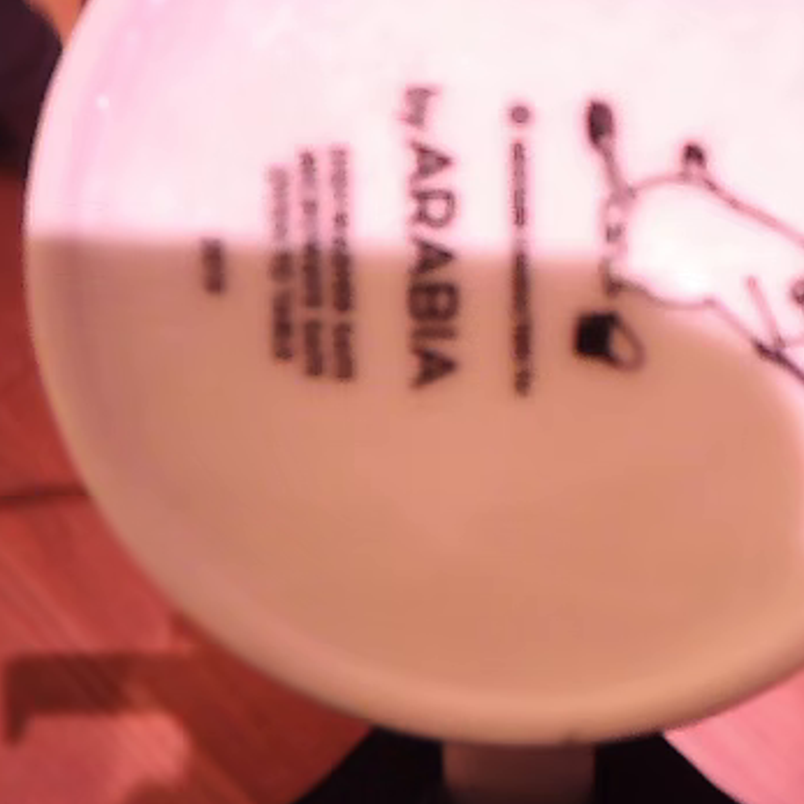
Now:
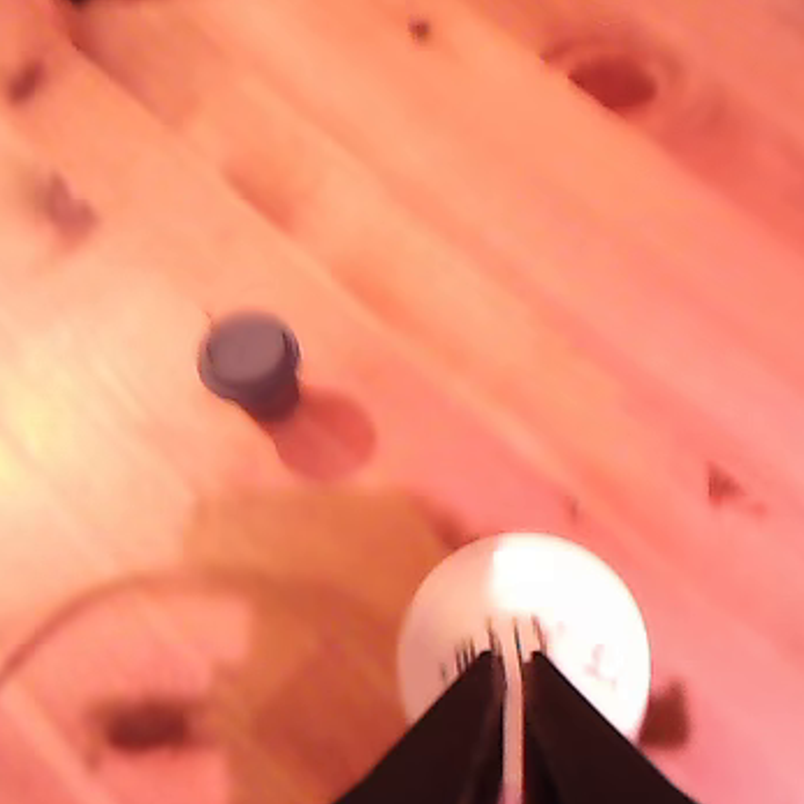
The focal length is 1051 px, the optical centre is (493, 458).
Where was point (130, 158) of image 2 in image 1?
out of view
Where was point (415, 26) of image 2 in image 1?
out of view
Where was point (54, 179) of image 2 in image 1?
out of view
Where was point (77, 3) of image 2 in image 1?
out of view
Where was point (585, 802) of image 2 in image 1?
on the gripper
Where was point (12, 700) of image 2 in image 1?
out of view
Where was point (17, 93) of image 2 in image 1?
out of view
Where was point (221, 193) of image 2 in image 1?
out of view
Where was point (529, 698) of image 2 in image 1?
on the gripper
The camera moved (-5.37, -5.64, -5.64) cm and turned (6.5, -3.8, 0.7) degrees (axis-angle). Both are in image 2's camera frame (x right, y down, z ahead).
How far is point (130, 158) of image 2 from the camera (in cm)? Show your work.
Same point in image 1: out of view, so can't triangulate
Depth ≈ 46.4 cm
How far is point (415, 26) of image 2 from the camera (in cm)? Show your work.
Same point in image 1: out of view, so can't triangulate
Depth ≈ 48.6 cm
